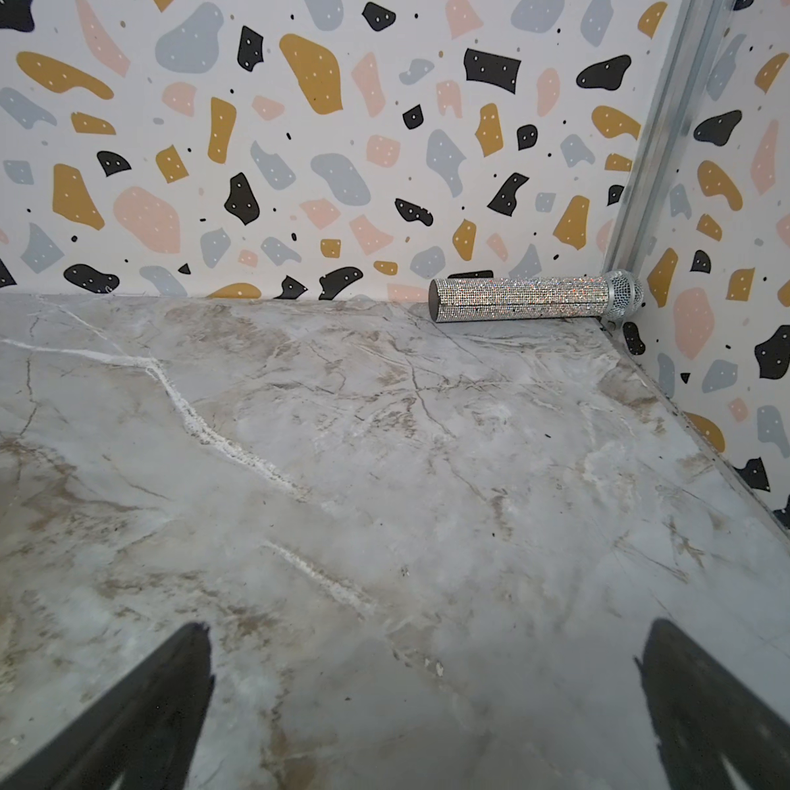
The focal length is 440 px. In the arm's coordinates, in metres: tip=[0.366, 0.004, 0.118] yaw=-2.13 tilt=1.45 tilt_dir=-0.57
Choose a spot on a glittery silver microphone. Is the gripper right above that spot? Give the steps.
Glittery silver microphone: pixel (545, 297)
Spot straight below the gripper: below the image
Offset right in the image ~ 0.127 m
Offset up in the image ~ 0.358 m
Image right, in the arm's axes = (cos(yaw), sin(yaw)) = (cos(-2.13), sin(-2.13)) = (-0.531, -0.848)
Image up, in the arm's axes = (-sin(yaw), cos(yaw)) = (0.848, -0.531)
Move = offset right * image right + offset up * image up = 0.127 * (-0.531, -0.848) + 0.358 * (0.848, -0.531) = (0.236, -0.298) m
Target = tip + move = (0.366, 0.004) + (0.236, -0.298) = (0.602, -0.294) m
Distance to move = sqrt(0.236**2 + (-0.298)**2) = 0.380 m
Lined up (within 0.02 m)? 0.380 >= 0.02, so no
